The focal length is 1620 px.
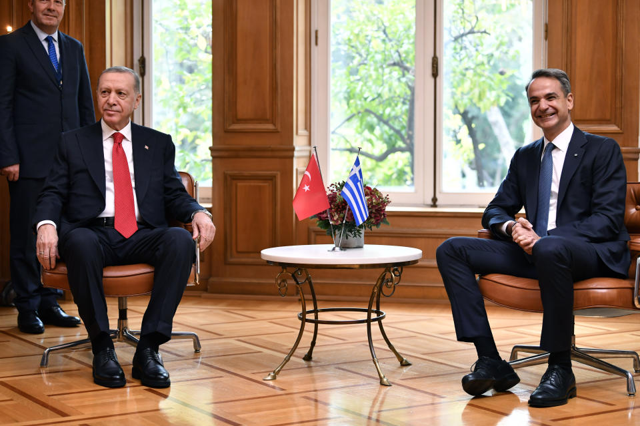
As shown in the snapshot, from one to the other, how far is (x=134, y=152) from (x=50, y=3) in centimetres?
165

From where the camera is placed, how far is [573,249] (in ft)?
19.4

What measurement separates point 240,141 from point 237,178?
0.83 ft

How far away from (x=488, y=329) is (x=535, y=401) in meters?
0.50

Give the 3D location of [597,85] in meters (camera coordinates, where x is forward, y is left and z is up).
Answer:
(9.91, -1.70, 0.78)

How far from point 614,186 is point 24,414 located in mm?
2449

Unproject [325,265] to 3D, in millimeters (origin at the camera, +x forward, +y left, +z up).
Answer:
(6270, -19, -203)

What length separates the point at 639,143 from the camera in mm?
10148

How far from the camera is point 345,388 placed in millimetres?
6262

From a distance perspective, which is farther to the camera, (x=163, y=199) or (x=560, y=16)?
(x=560, y=16)

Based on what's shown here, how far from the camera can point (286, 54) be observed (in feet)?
35.3

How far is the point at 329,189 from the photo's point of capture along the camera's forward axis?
7.16m

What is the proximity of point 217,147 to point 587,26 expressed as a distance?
104 inches

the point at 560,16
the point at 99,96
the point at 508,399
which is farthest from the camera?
the point at 560,16

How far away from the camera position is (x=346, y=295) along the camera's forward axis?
1073 centimetres

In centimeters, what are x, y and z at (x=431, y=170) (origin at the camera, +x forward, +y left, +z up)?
(1116, -76, 30)

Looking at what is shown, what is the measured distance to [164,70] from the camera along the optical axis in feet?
38.9

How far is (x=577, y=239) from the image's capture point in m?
6.06

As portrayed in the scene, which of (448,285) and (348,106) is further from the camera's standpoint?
(348,106)

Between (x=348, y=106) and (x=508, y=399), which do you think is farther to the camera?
(x=348, y=106)

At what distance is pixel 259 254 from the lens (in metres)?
11.0

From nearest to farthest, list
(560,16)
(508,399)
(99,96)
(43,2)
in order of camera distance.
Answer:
(508,399), (99,96), (43,2), (560,16)

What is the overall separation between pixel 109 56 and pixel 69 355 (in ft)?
13.3
